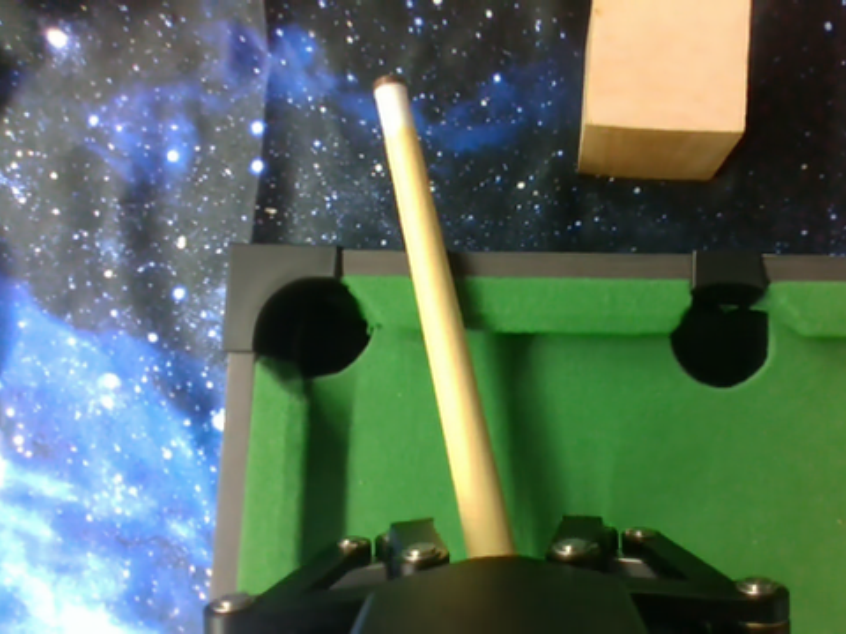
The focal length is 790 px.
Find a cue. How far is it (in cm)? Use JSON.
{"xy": [448, 370], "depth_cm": 25.3}
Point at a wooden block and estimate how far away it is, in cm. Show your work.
Pixel: (668, 44)
Endpoints: (584, 84), (746, 91)
Span in the image = √((746 − 584)² + (91 − 84)²) = 162 px
Real span ≈ 5.8 cm
Depth = focal length × real span ÷ span in the image = 790 × 5.8 ÷ 162 = 28.3 cm
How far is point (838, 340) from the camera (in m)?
0.28
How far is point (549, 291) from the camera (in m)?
0.27
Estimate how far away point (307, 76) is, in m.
0.35
